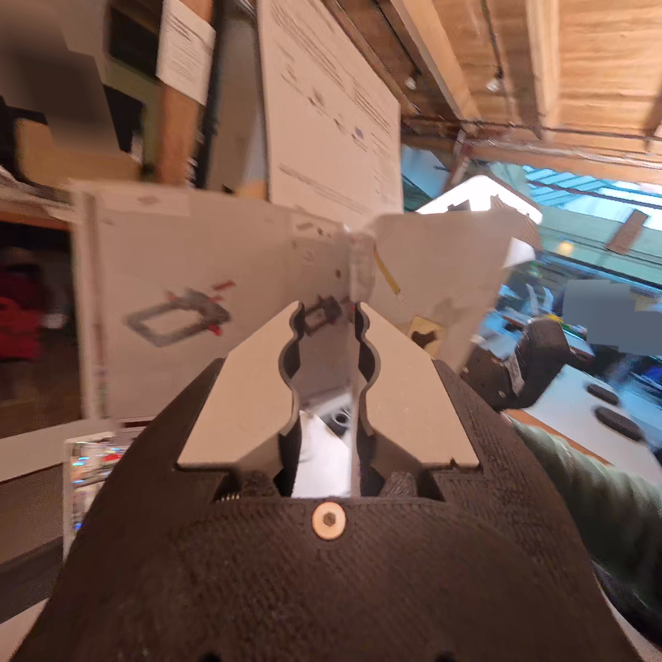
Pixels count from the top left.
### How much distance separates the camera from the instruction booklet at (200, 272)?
The z-distance from the camera to the instruction booklet at (200, 272) is 0.21 metres.

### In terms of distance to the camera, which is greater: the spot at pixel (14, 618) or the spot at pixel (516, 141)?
Of the two, the spot at pixel (14, 618) and the spot at pixel (516, 141), the farther is the spot at pixel (516, 141).

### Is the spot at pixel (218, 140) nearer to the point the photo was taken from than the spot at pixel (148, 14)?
yes

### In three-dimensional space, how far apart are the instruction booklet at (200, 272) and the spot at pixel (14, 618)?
Taking depth into account, the instruction booklet at (200, 272) and the spot at pixel (14, 618) are 0.30 metres apart.

